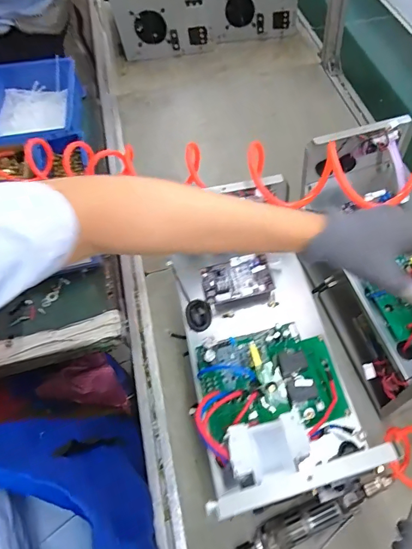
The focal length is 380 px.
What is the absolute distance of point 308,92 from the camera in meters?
1.040

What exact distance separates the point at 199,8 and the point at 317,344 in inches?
40.54

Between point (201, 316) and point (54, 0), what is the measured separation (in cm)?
111.3

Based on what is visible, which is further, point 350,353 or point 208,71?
point 208,71

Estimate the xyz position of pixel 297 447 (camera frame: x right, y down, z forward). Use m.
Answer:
(0.092, 0.169, 0.351)

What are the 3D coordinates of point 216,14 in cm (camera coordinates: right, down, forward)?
(4.6, -74.1, 110.0)

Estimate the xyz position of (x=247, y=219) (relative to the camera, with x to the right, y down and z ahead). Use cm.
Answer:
(4.0, -4.7, 32.5)

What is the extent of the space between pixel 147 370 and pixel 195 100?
0.735 metres

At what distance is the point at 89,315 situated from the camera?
2.391ft

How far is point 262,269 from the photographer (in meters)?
0.517

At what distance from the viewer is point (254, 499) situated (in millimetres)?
310

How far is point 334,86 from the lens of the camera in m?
1.034

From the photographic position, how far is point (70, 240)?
1.008 ft

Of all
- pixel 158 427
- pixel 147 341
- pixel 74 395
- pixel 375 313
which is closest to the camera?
pixel 375 313

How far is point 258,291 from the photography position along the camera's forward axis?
1.657ft

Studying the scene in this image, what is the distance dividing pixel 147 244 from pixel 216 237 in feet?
0.192

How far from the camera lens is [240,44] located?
1.175 meters

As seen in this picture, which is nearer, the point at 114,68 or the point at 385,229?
the point at 385,229

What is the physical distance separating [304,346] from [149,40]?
3.455 feet

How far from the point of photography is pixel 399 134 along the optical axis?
53.5cm

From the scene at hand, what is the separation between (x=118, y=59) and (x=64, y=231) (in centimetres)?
107.8

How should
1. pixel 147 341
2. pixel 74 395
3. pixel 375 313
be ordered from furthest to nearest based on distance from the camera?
pixel 74 395 → pixel 147 341 → pixel 375 313

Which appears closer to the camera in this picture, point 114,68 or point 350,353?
point 350,353
